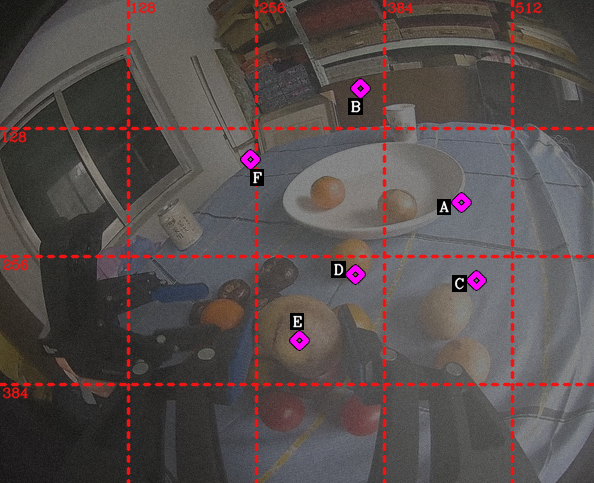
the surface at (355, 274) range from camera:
7.9 inches
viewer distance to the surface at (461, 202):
9.1 inches
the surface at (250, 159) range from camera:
63.5 inches
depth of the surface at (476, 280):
6.2 inches
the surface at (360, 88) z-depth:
39.9 inches
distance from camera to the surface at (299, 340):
3.6 inches
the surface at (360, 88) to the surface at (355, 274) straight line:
50.6 inches
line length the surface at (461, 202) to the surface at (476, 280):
4.9 inches
